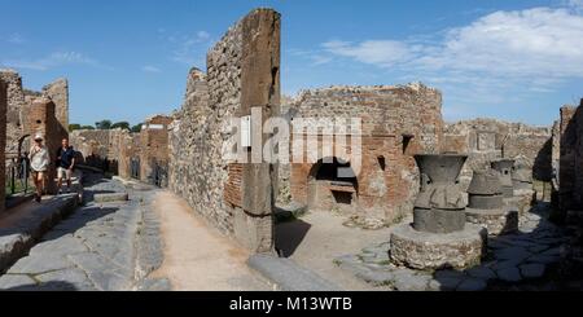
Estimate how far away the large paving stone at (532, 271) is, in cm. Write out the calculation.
Edges: (520, 271), (545, 268)
Actual size ≈ 37.4 cm
Size in the image = √((545 - 520)² + (271 - 268)²) = 25 px
Focal length ≈ 460 px
Depth = focal length × actual size / size in the image = 460 × 37.4 / 25 = 688.2 cm
